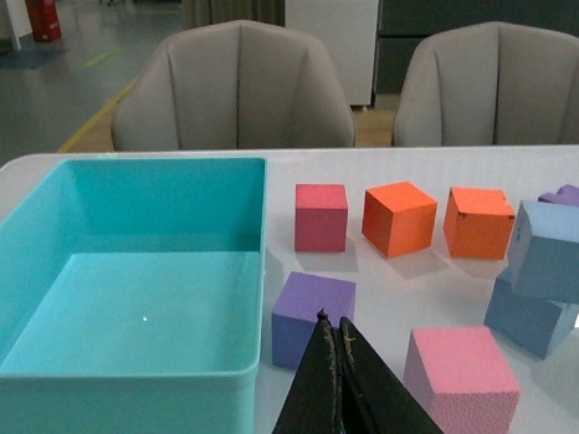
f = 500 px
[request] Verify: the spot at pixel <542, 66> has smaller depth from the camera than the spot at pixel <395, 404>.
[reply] no
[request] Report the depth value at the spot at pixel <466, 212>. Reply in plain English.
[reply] From the lens, the spot at pixel <466, 212> is about 54 cm away.
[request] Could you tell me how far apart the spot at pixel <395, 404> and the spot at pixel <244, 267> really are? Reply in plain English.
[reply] Straight-line distance, the spot at pixel <395, 404> to the spot at pixel <244, 267>: 48 cm.
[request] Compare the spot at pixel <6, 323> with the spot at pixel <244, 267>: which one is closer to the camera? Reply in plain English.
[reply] In the comparison between the spot at pixel <6, 323> and the spot at pixel <244, 267>, the closer to the camera is the spot at pixel <6, 323>.
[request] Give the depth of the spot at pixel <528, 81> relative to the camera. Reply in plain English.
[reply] In camera coordinates, the spot at pixel <528, 81> has a depth of 104 cm.
